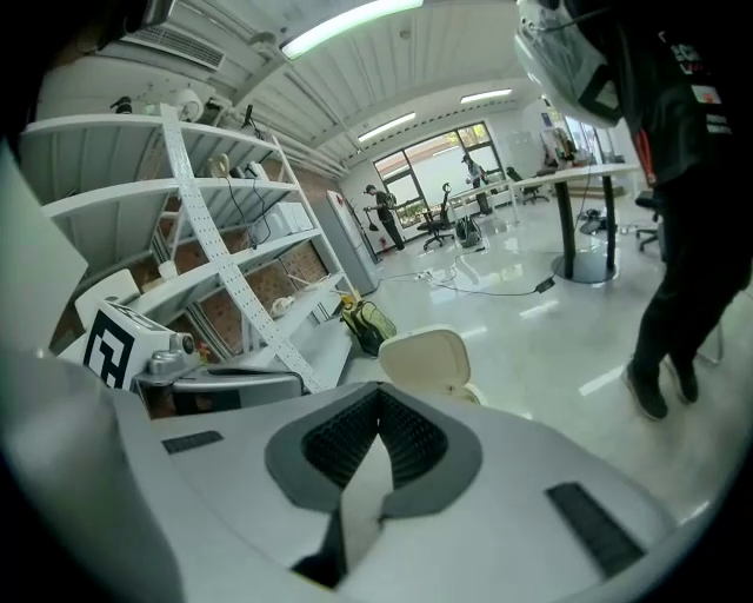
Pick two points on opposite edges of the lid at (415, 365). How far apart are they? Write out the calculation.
Real span: about 18.0 cm
Edges: (387, 373), (466, 353)
Apparent span = sqrt((466 - 387)^2 + (373 - 353)^2) = 81 px
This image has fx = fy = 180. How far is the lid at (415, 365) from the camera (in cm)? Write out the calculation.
Distance = focal length * real span / apparent span = 180 * 18.0 / 81 = 40.0 cm
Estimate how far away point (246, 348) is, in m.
0.77
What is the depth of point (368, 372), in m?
1.15
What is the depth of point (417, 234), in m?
4.54
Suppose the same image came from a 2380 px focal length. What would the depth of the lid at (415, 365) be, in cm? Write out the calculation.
Distance = focal length * real span / apparent span = 2380 * 18.0 / 81 = 528.9 cm
